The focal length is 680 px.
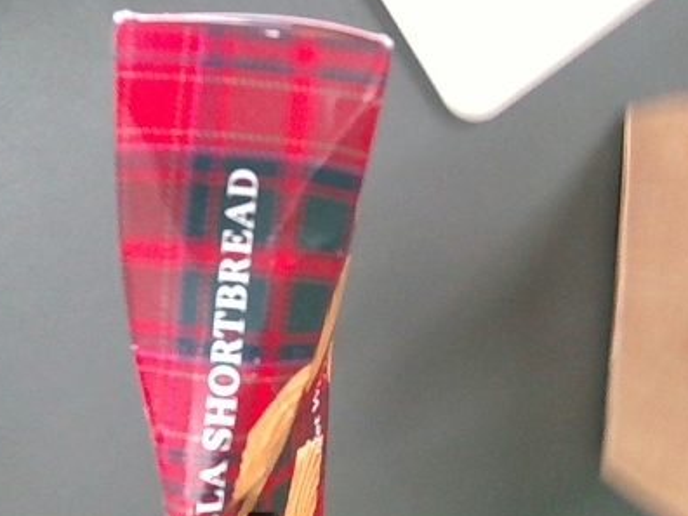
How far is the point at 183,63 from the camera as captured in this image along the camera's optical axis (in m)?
0.095

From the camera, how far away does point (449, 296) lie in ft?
2.065

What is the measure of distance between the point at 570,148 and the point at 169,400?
1.955 ft

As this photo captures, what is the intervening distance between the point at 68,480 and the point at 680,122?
1.975 ft

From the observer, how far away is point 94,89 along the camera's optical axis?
1.759 feet

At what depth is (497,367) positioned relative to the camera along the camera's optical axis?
65.2cm

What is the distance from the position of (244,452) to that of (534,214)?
1.883 feet

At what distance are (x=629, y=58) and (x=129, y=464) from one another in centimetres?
57.4

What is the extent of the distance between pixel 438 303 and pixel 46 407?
0.365 m

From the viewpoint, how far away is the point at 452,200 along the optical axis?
0.617 meters

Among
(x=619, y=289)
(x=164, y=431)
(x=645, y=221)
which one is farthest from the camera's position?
(x=619, y=289)

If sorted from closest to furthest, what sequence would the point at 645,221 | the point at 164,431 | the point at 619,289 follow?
the point at 164,431 < the point at 645,221 < the point at 619,289

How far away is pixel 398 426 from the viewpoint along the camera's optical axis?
2.095ft

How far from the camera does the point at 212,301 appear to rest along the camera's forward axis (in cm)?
9.5

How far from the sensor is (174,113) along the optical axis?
0.313ft

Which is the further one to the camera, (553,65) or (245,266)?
(553,65)

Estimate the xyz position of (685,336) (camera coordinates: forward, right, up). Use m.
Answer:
(0.570, 0.277, -0.065)

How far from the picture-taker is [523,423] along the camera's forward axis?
0.667 m

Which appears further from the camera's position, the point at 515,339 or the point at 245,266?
the point at 515,339

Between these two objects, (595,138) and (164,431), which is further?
(595,138)

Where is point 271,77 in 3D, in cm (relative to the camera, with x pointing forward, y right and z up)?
(9.5, -1.0, 2.5)

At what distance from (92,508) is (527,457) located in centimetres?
42.5

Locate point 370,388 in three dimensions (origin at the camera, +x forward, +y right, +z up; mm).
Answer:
(626, 24, -122)
